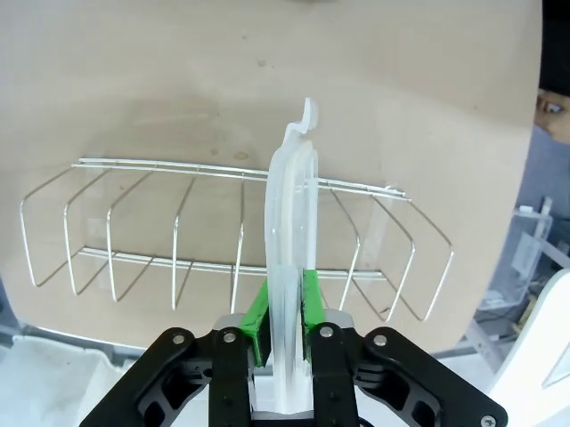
**How far apart, point to point, are the spot at pixel (22, 231) and the spot at pixel (242, 83), in centimetres? Just the number.**
27.0

**I'm trying to figure out if the spot at pixel (466, 288) or the spot at pixel (559, 199) is closer to the camera. Which?**
spot at pixel (466, 288)

**What distance is the brown table at (133, 80) from the camera at, in centimetres? Just the number.**
22.8

